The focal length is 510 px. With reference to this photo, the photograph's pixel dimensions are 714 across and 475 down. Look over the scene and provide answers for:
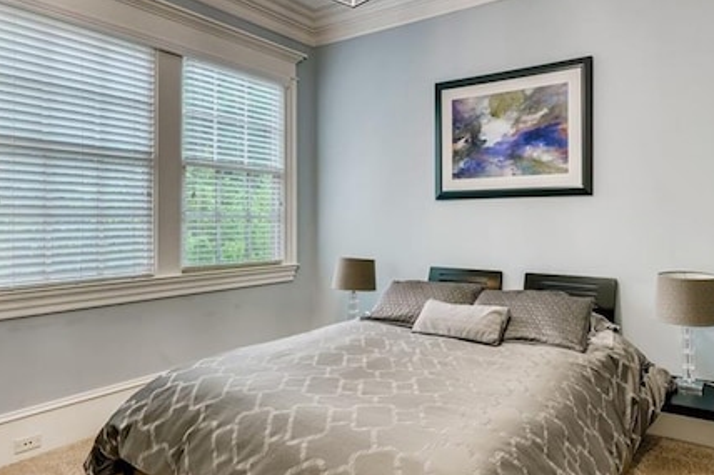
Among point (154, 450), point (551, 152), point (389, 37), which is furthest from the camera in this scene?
point (389, 37)

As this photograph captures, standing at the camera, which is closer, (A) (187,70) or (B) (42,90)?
(B) (42,90)

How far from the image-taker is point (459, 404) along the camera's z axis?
1.84 meters

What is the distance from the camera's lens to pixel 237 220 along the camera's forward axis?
13.3 ft

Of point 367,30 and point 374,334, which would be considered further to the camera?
point 367,30

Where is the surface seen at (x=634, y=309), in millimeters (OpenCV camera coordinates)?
(1693, 436, 2920)

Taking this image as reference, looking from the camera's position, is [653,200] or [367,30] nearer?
[653,200]

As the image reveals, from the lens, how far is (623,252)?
2959 millimetres

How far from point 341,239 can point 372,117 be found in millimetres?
1076

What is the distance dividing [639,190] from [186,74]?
122 inches

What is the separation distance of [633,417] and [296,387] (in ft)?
5.32

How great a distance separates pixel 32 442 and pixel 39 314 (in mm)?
687

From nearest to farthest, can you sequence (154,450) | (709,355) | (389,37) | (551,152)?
(154,450) → (709,355) → (551,152) → (389,37)

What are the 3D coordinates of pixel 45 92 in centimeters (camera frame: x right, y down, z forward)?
(-171, -81, 300)

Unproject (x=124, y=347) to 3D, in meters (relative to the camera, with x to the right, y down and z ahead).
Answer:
(-1.45, 0.69, 3.38)

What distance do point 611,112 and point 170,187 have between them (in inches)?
115

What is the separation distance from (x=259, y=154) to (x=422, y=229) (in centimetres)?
146

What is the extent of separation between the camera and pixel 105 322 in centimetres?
329

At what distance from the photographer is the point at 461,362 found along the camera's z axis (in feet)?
7.71

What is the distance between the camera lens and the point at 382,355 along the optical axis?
8.15 ft

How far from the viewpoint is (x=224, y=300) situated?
394cm

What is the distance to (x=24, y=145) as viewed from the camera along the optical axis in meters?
2.92

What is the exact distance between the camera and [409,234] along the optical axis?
3996mm
